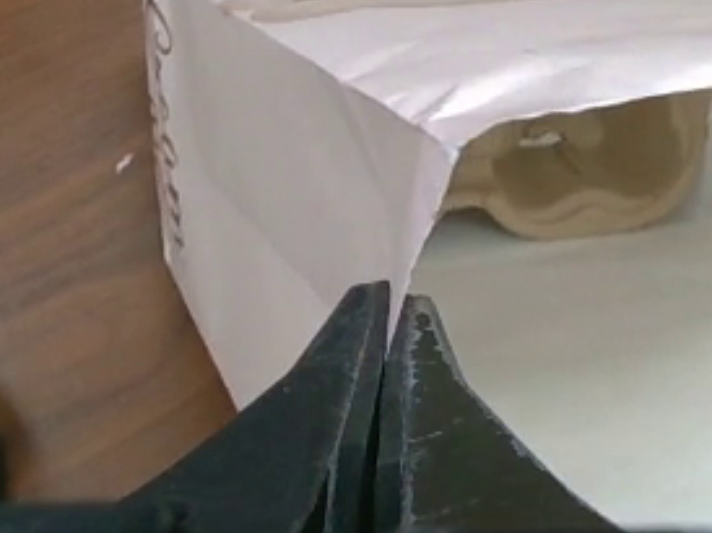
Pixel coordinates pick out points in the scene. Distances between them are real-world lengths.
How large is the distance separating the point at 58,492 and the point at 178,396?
0.176 ft

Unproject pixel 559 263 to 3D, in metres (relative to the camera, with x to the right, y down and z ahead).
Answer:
(0.074, -0.001, 0.365)

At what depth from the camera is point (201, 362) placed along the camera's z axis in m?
0.409

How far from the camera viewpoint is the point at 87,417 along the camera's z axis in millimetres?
400

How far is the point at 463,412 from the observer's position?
10.1 cm

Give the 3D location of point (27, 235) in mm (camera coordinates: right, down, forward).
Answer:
(-126, -13, 403)

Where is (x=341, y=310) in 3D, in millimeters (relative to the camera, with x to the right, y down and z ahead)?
(-2, 6, 136)

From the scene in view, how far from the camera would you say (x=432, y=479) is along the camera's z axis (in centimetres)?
8.5

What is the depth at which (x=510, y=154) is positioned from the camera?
38.1 centimetres

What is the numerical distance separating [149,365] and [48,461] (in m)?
0.049

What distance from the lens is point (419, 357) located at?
117 mm

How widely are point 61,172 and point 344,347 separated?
0.312 m

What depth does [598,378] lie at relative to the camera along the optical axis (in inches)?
11.71

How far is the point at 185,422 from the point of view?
1.330 feet

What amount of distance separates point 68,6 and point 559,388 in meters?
0.255

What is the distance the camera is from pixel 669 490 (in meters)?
0.251
